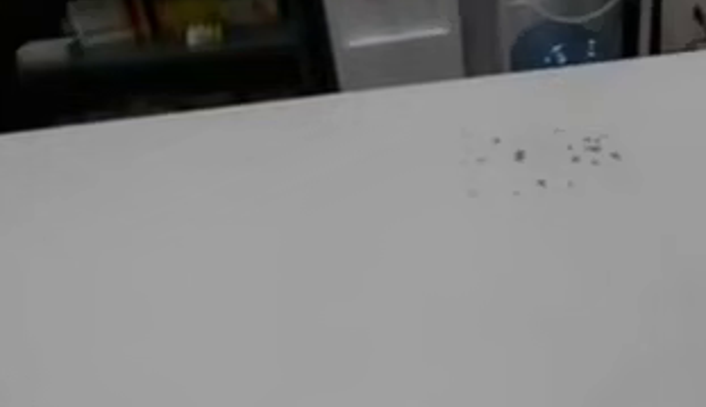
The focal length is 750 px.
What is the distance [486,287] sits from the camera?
42.4 cm

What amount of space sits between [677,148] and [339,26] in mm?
1279

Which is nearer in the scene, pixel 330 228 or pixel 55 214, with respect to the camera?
pixel 330 228

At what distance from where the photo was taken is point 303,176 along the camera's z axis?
0.57 m

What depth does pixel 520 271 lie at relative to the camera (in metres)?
0.43

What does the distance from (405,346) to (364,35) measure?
4.630 ft

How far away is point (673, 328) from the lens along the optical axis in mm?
371

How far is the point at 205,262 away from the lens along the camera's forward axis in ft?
1.63

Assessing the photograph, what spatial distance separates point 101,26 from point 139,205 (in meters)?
1.55

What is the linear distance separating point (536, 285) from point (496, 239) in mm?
52

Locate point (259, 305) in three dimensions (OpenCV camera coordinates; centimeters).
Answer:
(-5.4, 6.1, 44.7)

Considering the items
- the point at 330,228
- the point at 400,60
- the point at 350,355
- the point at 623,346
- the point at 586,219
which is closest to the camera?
the point at 623,346

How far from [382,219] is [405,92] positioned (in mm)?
199

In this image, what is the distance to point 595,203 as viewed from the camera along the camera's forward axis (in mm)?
476

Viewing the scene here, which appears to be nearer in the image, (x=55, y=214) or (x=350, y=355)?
(x=350, y=355)

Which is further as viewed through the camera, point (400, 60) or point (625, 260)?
point (400, 60)

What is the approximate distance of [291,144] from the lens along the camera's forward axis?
617mm

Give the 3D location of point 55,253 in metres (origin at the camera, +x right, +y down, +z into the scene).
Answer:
(-0.204, 0.036, 0.537)

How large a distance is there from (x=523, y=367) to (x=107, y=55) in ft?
5.74

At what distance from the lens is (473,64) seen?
6.346ft

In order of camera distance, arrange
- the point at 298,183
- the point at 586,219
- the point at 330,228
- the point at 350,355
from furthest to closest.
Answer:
the point at 298,183 > the point at 330,228 > the point at 586,219 > the point at 350,355

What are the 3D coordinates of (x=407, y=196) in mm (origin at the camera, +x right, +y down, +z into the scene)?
(40, -4, 523)

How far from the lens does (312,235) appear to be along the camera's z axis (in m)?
0.50
